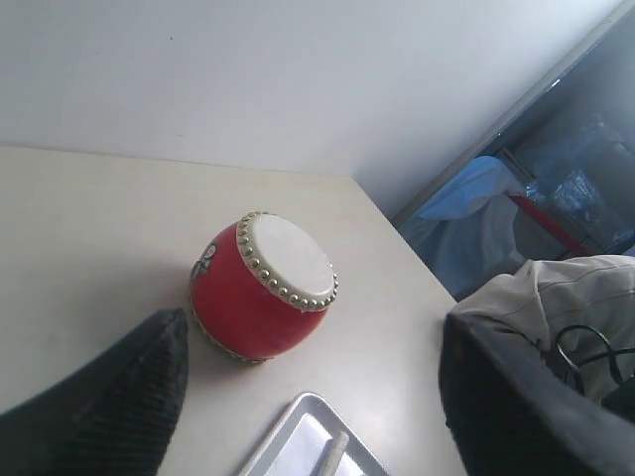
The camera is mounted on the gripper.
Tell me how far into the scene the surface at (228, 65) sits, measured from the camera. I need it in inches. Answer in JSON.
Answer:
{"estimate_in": 23.3}
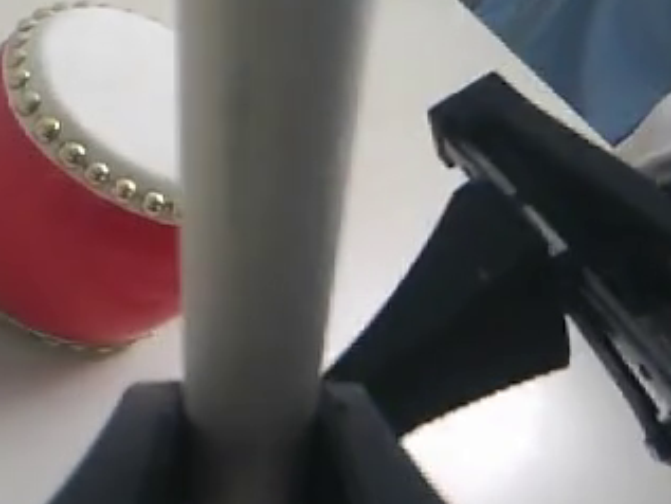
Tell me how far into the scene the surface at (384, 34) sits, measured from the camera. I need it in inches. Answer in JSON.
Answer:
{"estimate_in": 33.0}
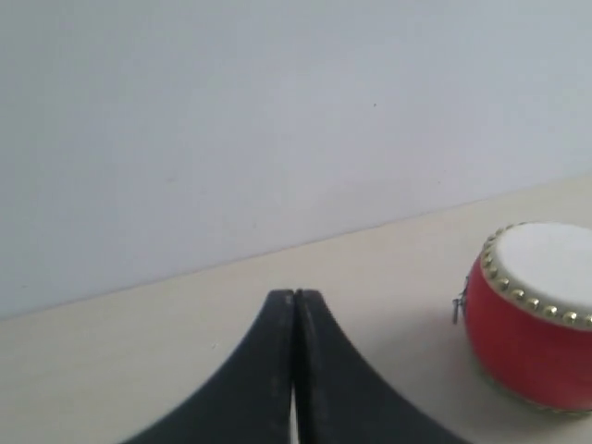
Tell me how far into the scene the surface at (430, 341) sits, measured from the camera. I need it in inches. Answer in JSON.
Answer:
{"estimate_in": 17.0}
